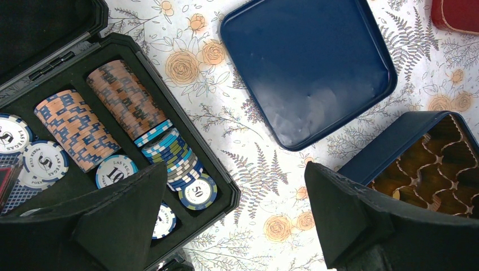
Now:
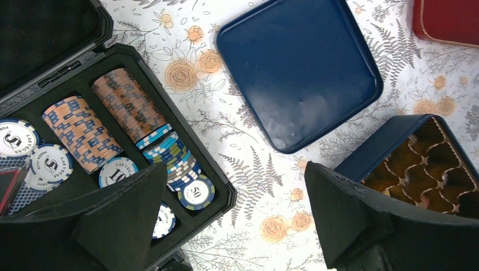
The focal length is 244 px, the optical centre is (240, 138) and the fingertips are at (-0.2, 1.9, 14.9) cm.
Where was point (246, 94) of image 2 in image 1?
[251, 87]
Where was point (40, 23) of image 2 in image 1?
[29, 11]
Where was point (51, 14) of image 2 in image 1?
[41, 1]
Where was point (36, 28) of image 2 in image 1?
[26, 15]
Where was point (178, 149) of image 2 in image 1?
[178, 147]
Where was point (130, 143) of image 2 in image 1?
[128, 140]
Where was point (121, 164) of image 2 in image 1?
[119, 162]
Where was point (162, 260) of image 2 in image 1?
[162, 261]
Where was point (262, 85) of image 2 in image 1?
[269, 78]
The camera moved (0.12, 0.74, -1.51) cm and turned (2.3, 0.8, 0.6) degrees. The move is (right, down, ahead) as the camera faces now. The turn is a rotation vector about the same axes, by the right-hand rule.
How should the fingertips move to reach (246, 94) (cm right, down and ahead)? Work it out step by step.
In image 1: (251, 87)
Lens distortion: small
Corrected for the turn = (251, 87) rotated by (-2.3, -0.8, -0.6) degrees = (247, 97)
Parallax in y = 97 − 94 = 3 px, too small to triangulate
Depth ≈ 31.8 cm
Right of the camera = (x − centre x) × depth ÷ focal length = (246 − 240) × 31.8 ÷ 244 = 0.8 cm
Down from the camera = (y − centre y) × depth ÷ focal length = (94 − 138) × 31.8 ÷ 244 = -5.7 cm
Offset = (right, down, depth) − fingertips = (0.8, -5.7, 31.8) − (-0.2, 1.9, 14.9) = (1.0, -7.6, 16.9) cm
Between the fingers? no
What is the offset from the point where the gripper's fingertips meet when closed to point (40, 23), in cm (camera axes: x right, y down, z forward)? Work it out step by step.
In image 1: (29, 11)
Lens distortion: small
Corrected for the turn = (29, 11) rotated by (-2.3, -0.8, -0.6) degrees = (26, 24)
Parallax in x = 26 − 40 = -14 px
Pixels from centre = 26 − 240 = -214 px
Depth = (focal length × move right − pixels from centre × move ahead) ÷ parallax = (244 × 0.12 − (-214) × (-1.51)) ÷ (-14) = (29.28 − 323.14) ÷ (-14) = -293.86 ÷ (-14) = 21.0 cm
Right of the camera ≈ -17.5 cm
Down from the camera ≈ -10.0 cm
Offset = (right, down, depth) − fingertips = (-17.5, -10.0, 21.0) − (-0.2, 1.9, 14.9) = (-17.3, -11.9, 6.1) cm
Between the fingers? no
